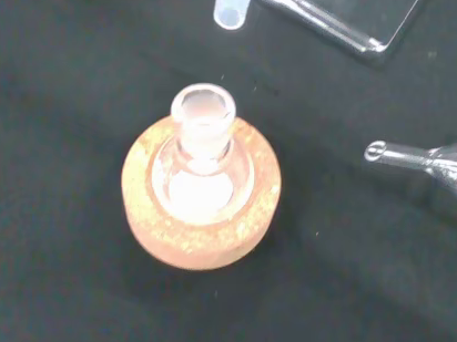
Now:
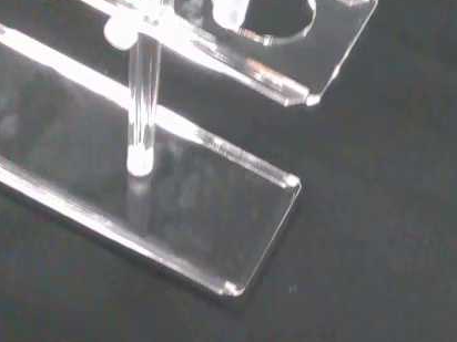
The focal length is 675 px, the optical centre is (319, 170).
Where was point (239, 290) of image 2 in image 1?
[381, 48]
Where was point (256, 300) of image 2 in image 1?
[397, 58]
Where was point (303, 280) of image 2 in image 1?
[442, 45]
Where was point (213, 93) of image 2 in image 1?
out of view
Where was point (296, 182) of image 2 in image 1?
out of view
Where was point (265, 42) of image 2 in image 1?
out of view
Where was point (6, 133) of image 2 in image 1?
out of view
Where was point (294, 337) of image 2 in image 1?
[433, 93]
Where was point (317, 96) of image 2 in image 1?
out of view
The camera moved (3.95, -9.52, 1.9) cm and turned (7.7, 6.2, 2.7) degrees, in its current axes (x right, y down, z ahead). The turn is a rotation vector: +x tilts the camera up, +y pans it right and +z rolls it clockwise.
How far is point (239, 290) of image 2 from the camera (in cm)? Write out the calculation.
In image 1: (381, 48)
Lens distortion: small
With the camera's turn undone = (381, 48) rotated by (-7.7, -6.2, -2.7) degrees = (304, 139)
Parallax in y = 139 - 290 = -151 px
Pixels from centre = 139 - 170 = -31 px
Depth = (focal length * move down - pixels from centre * move ahead) / parallax = (675 * (-9.52) - (-31) * 1.9) / (-151) = (-6426 - (-58.9)) / (-151) = -6367.1 / (-151) = 42.2 cm
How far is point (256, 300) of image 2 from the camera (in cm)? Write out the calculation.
In image 1: (397, 58)
Lens distortion: small
With the camera's turn undone = (397, 58) rotated by (-7.7, -6.2, -2.7) degrees = (320, 148)
Parallax in y = 148 - 300 = -152 px
Pixels from centre = 148 - 170 = -22 px
Depth = (focal length * move down - pixels from centre * move ahead) / parallax = (675 * (-9.52) - (-22) * 1.9) / (-152) = (-6426 - (-41.8)) / (-152) = -6384.2 / (-152) = 42.0 cm
